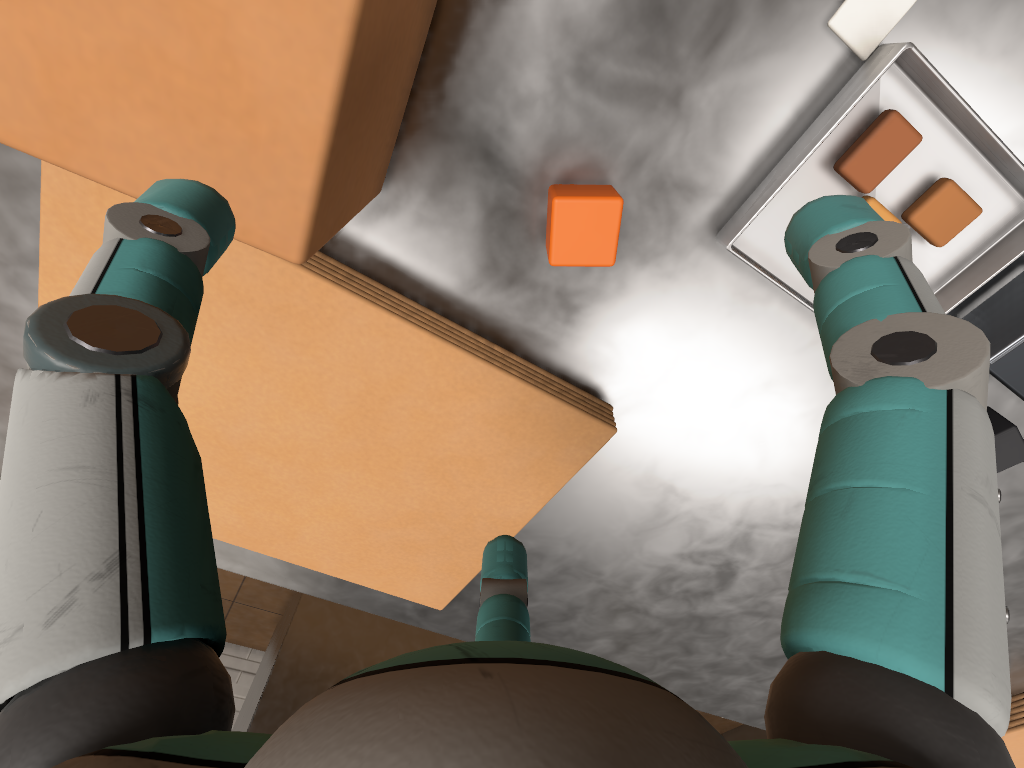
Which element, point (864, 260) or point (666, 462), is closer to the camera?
point (864, 260)

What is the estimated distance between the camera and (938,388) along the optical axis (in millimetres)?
72

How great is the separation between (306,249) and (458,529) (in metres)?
0.38

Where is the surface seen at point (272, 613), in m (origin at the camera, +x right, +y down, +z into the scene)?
(-1.258, 1.205, 2.391)

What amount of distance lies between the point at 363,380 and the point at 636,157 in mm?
285

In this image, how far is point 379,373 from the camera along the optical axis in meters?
0.40

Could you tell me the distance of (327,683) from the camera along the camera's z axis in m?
1.82

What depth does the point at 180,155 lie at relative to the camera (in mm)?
192

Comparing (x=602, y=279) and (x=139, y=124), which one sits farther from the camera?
(x=602, y=279)

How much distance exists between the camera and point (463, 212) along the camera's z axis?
359mm

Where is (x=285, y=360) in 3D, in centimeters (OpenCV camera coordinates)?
(-19.5, -2.0, 39.1)

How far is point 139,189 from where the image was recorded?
200 mm

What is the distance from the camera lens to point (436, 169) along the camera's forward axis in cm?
34.2

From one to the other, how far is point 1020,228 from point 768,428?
0.810ft

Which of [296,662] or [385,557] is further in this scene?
[296,662]

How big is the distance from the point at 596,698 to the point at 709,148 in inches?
15.19

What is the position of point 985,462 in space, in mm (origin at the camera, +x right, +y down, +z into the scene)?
(68, 11, 65)

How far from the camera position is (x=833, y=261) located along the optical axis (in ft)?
0.35

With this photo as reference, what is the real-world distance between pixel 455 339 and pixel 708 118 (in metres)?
0.25

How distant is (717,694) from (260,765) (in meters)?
1.08

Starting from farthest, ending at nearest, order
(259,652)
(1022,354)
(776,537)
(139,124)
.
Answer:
(259,652)
(776,537)
(1022,354)
(139,124)

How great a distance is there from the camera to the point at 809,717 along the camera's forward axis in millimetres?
52

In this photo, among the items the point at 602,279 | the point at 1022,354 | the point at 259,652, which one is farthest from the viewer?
the point at 259,652
